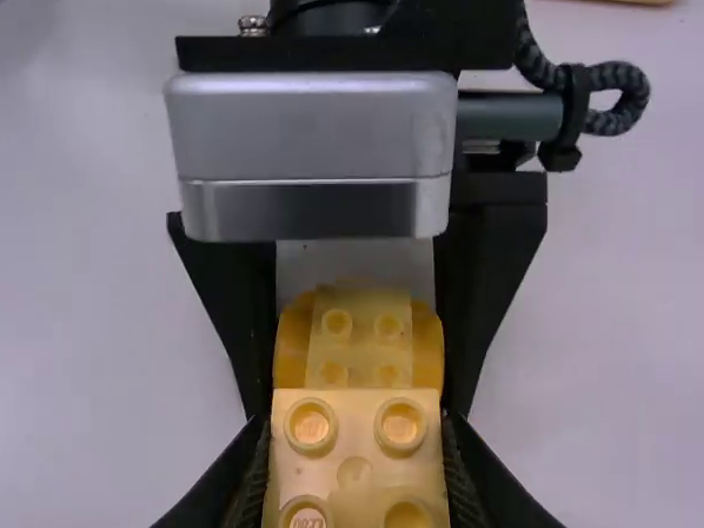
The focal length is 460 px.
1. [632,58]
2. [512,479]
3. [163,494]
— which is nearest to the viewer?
[512,479]

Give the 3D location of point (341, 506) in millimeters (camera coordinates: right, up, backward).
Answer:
(-2, -41, -77)

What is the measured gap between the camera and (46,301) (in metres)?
0.189

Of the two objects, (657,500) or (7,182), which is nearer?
(657,500)

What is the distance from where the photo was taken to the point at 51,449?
0.515 feet

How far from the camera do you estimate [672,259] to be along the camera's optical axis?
215 mm

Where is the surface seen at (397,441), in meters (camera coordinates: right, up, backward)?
(0.008, -0.032, -0.082)

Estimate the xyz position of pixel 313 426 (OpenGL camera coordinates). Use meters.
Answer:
(-0.007, -0.030, -0.085)

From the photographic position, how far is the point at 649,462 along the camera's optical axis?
0.163 meters

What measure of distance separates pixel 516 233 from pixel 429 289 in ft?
0.251

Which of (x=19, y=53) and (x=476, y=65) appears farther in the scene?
(x=19, y=53)

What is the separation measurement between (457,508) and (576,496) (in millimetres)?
106

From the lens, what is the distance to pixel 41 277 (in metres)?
0.195

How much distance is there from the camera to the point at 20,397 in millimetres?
166

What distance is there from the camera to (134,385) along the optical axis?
171 millimetres

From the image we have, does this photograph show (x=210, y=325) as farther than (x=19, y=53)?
No

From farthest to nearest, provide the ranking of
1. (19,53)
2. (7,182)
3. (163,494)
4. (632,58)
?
(632,58)
(19,53)
(7,182)
(163,494)

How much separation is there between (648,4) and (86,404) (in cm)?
44.9

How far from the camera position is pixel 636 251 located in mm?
217

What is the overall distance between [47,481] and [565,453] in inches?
7.02

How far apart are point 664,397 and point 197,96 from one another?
195 mm

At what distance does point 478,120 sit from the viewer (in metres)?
0.115

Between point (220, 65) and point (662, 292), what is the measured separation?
0.682 ft
